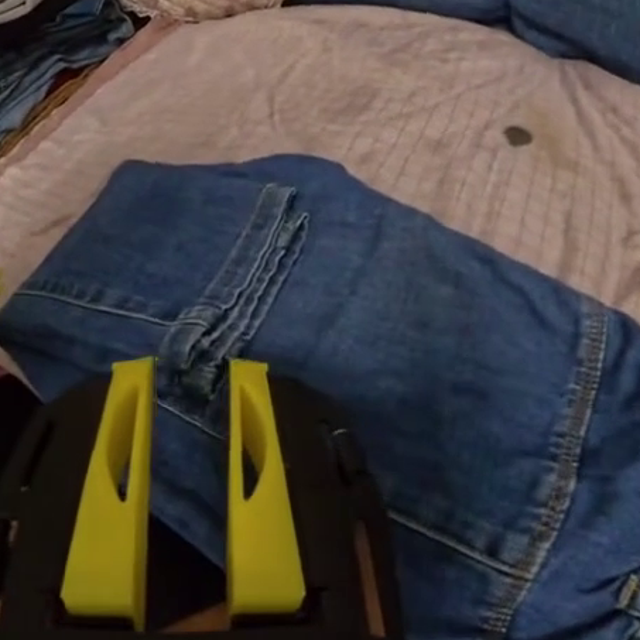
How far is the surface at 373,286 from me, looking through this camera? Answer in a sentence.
The z-distance from the camera to the surface at 373,286 is 38.1 centimetres.
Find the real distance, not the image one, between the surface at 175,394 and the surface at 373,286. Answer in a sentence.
The surface at 373,286 lies at a distance from the surface at 175,394 of about 21.3 centimetres.
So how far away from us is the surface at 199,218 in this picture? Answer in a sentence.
In this image, the depth of the surface at 199,218 is roughly 47.5 centimetres.
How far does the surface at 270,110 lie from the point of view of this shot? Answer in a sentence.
The surface at 270,110 has a depth from the camera of 64.1 centimetres.
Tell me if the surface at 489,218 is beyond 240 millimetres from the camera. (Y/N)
Y.
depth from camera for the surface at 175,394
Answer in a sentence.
The surface at 175,394 lies at roughly 34.9 centimetres from the camera.
